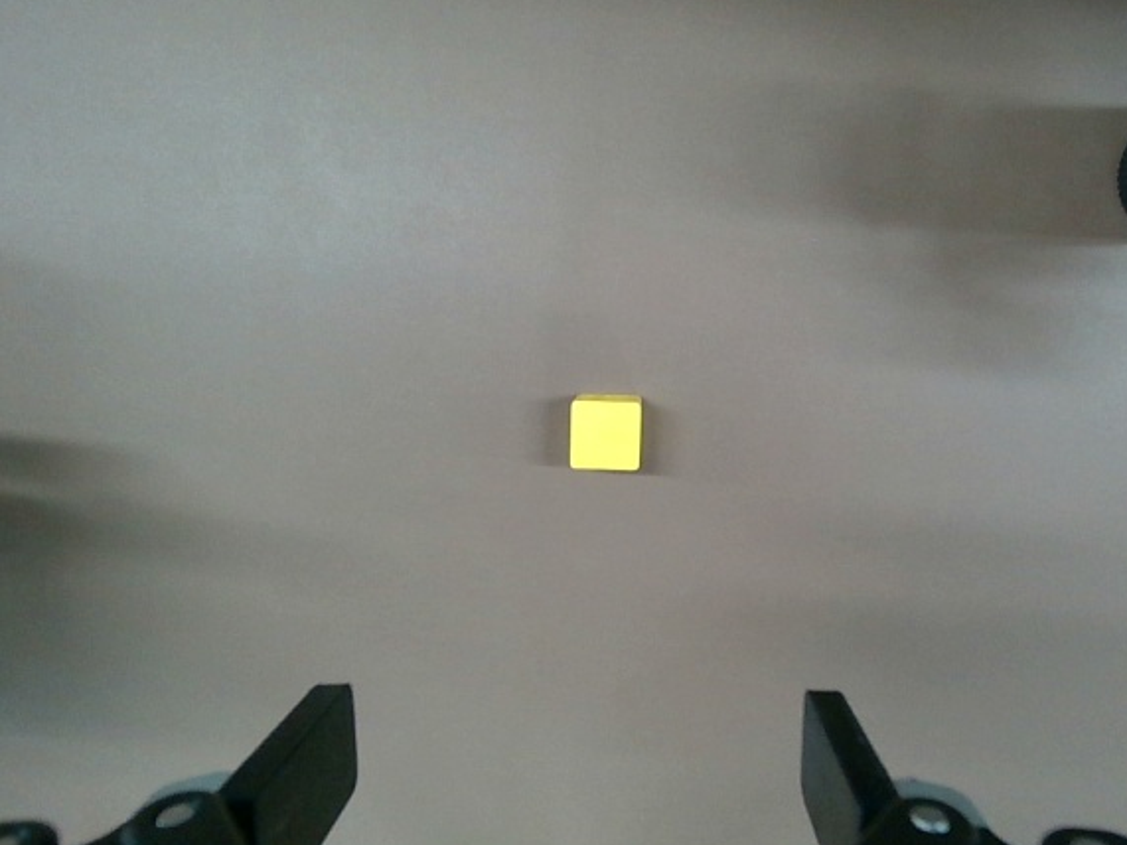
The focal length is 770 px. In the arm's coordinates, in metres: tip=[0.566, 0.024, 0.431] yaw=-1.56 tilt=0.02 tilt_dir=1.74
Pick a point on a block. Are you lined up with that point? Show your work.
Block: at (604, 437)
Spot straight below the gripper: (628, 451)
Error right in the picture ≈ -0.017 m
Error up in the picture ≈ 0.010 m
Picture right, in the arm's axes = (cos(yaw), sin(yaw)) = (cos(-1.56), sin(-1.56)) = (0.011, -1.000)
Picture up, in the arm's axes = (-sin(yaw), cos(yaw)) = (1.000, 0.011)
Move = error right × picture right + error up × picture up = -0.017 × (0.011, -1.000) + 0.010 × (1.000, 0.011) = (0.010, 0.017) m
Target = tip + move = (0.566, 0.024) + (0.010, 0.017) = (0.576, 0.041) m
Distance to move = √(0.010² + 0.017²) = 0.01972 m
Lined up (within 0.02 m)? 0.01972 < 0.02, so yes
